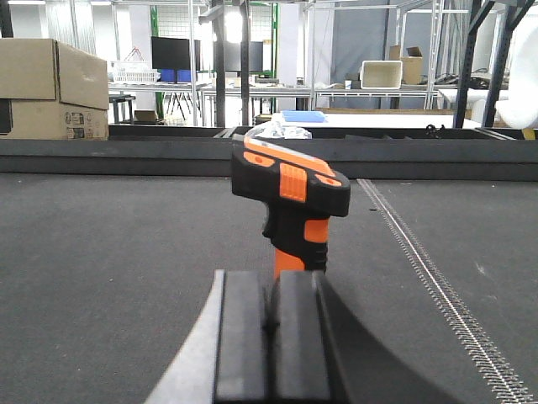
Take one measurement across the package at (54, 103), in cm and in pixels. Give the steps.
Actual size ≈ 21.6 cm
Edges: (54, 40), (54, 138)
Size in the image = 138 − 40 = 98 px
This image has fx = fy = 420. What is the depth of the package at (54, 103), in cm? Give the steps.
Distance from the camera = focal length × actual size / size in the image = 420 × 21.6 / 98 = 92.6 cm
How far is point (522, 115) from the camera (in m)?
1.42
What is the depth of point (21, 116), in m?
0.96
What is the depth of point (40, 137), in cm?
97.2
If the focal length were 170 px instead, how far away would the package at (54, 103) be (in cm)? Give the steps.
Distance from the camera = focal length × actual size / size in the image = 170 × 21.6 / 98 = 37.5 cm
